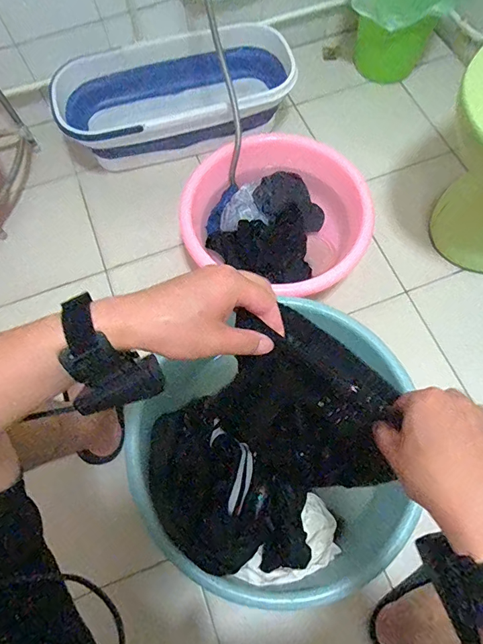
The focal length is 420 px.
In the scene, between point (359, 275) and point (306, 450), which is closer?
point (306, 450)

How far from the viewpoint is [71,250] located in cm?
104.9

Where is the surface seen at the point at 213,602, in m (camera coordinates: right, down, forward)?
(-0.047, 0.471, 0.704)

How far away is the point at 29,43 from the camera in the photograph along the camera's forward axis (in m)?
0.937

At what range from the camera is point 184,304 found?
1.024 ft

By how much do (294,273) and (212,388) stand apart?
310mm

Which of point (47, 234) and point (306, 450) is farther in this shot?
point (47, 234)

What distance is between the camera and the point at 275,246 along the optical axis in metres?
0.883

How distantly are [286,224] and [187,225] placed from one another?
0.212 metres

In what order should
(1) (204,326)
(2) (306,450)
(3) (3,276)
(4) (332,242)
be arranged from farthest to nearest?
(3) (3,276)
(4) (332,242)
(2) (306,450)
(1) (204,326)

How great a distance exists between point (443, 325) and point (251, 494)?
57.3 centimetres

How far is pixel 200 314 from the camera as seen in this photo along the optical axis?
0.315m

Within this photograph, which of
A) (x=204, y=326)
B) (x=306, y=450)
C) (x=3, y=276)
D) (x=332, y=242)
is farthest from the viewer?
(x=3, y=276)

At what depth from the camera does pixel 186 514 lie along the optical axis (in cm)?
60.7

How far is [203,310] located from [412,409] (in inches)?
7.03

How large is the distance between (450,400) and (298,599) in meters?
0.394

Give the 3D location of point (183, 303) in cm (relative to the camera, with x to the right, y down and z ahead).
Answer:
(-4.3, -1.4, 31.2)

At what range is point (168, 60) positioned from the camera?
1003mm

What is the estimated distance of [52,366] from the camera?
298mm

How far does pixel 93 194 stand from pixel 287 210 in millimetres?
480

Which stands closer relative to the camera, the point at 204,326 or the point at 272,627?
the point at 204,326

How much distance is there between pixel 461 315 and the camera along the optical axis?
92.0 centimetres

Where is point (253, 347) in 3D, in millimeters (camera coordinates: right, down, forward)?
(10, 22, 354)
